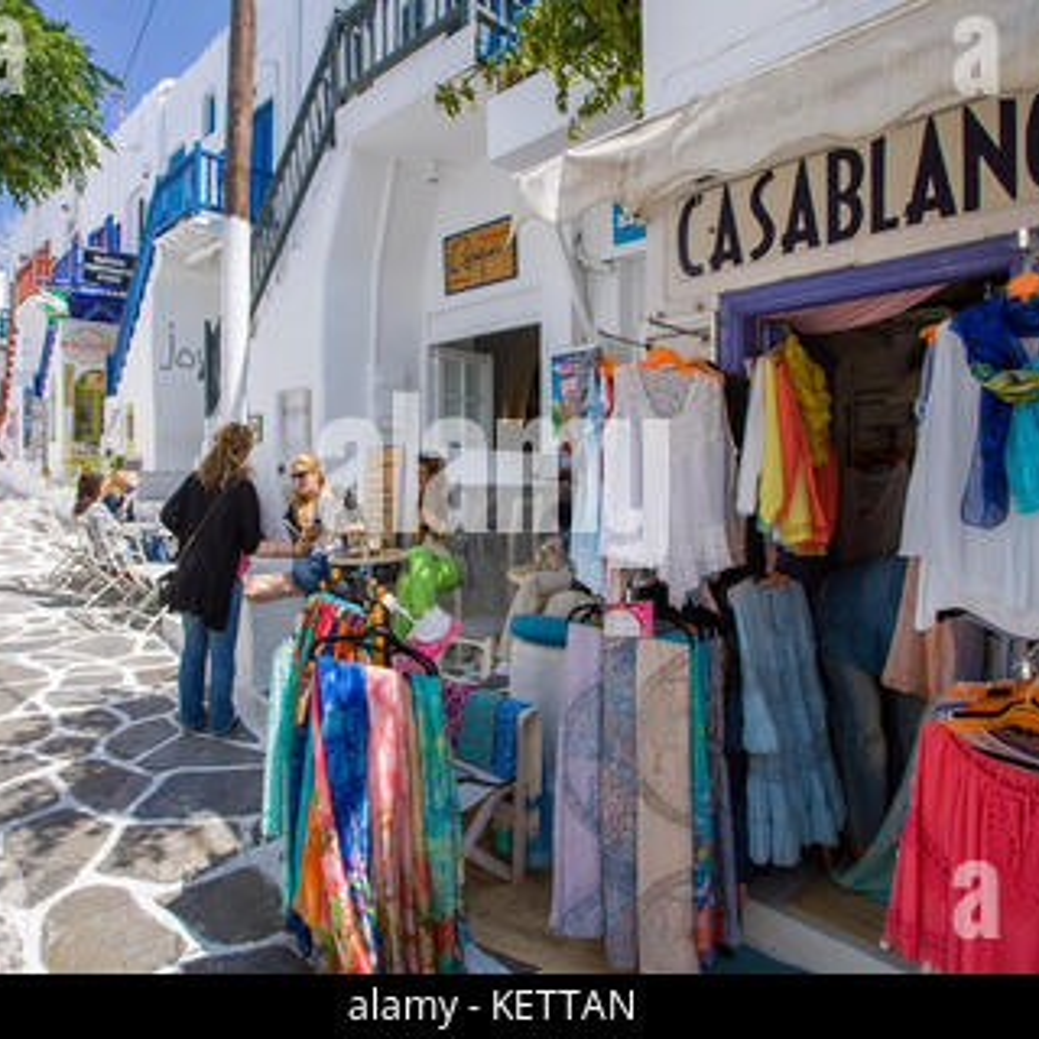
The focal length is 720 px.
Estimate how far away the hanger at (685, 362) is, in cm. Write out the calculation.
Edge pixels: (636, 362), (724, 376)
Real size ≈ 39.2 cm
Size in pixels = sqrt((724 - 636)^2 + (376 - 362)^2) = 89 px
Depth = focal length * real size / size in pixels = 720 * 39.2 / 89 = 317.1 cm
